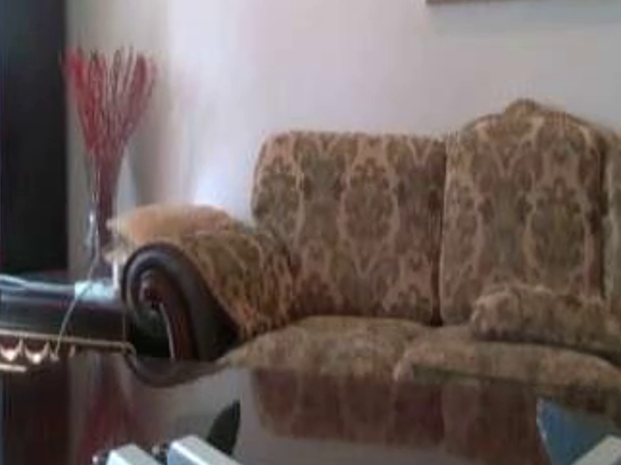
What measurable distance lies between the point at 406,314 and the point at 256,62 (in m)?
1.138

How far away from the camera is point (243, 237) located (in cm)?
220.0

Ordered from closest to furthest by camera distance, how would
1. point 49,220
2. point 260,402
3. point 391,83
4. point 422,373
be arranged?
point 260,402
point 422,373
point 391,83
point 49,220

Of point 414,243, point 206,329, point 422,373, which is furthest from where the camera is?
point 414,243

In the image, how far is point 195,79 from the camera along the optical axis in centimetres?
288.2

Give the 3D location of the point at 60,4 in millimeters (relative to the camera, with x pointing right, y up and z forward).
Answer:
(-1191, 821, 3061)

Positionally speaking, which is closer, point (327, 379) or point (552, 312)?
point (327, 379)

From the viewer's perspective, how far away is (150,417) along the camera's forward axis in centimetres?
105.4

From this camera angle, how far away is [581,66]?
227.4cm

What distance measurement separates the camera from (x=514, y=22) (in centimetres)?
235.9

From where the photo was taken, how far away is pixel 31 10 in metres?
2.900

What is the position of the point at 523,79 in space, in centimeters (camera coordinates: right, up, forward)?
(82.8, 44.6, 235.4)

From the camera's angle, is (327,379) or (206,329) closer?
(327,379)

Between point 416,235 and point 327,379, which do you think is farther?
point 416,235

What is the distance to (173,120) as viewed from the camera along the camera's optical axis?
293.0 centimetres

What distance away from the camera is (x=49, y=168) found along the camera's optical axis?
3032 millimetres

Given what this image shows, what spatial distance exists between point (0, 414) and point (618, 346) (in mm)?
1390

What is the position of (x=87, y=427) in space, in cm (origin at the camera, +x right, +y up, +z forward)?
(-34.6, -22.8, 100.7)

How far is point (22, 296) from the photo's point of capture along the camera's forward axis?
2233 millimetres

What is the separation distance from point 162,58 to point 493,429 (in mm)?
2342

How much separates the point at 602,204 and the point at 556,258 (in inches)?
8.10

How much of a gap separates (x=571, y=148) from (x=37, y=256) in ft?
7.726

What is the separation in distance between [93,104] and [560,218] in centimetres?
199.4
